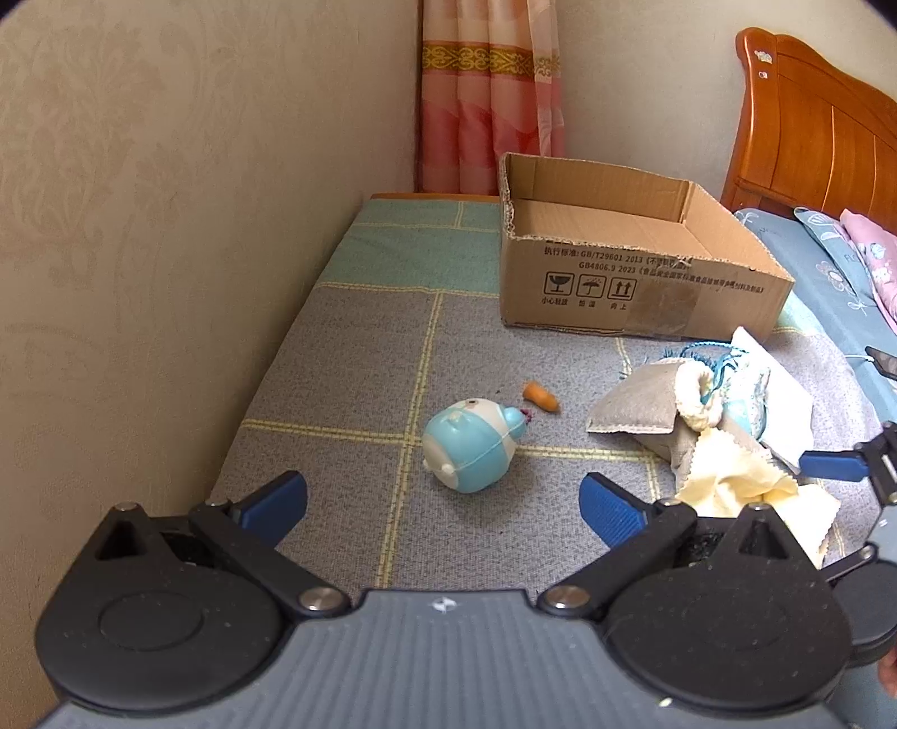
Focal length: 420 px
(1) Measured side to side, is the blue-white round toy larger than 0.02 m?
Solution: yes
